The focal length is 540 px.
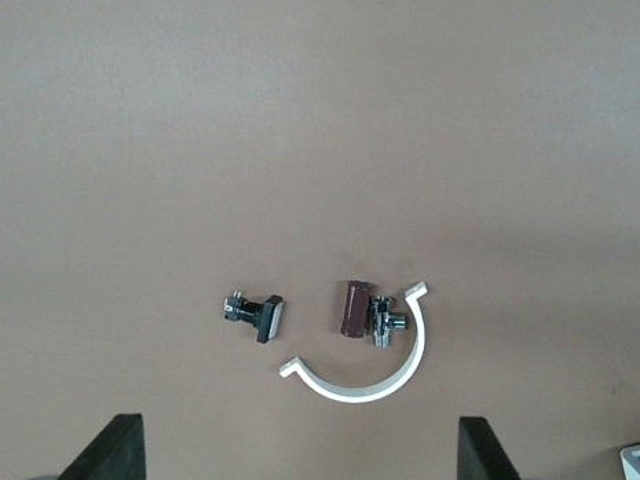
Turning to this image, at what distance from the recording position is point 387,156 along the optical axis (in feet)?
1.953

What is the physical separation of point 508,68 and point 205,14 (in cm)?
33.3

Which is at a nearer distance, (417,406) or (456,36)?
(456,36)

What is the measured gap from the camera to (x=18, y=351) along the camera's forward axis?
0.664 m

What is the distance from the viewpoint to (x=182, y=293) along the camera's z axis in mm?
638

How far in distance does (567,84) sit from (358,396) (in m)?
0.423

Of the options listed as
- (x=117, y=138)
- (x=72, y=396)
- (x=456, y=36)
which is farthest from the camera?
(x=72, y=396)

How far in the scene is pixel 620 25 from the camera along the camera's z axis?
556 mm

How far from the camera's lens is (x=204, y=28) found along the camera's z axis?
583 mm

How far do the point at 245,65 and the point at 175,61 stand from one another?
7.8 cm

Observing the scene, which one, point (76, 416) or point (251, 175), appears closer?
point (251, 175)

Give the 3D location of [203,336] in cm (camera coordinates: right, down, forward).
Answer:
(-14.1, 11.6, 64.6)

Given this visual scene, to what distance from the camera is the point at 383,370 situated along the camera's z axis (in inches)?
25.18

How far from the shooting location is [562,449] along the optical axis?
2.114ft

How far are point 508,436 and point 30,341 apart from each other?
59.9 centimetres

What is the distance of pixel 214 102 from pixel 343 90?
144 mm

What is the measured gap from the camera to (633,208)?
1.931 feet

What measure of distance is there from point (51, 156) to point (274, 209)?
10.37 inches

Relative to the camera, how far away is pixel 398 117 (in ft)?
1.927

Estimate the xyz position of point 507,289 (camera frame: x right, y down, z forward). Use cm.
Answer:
(21.8, 5.8, 61.3)

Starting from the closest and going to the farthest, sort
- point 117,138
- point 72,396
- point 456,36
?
point 456,36 < point 117,138 < point 72,396

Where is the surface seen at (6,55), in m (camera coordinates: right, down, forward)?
(-0.350, -0.206, 0.601)

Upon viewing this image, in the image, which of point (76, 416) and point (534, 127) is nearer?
point (534, 127)
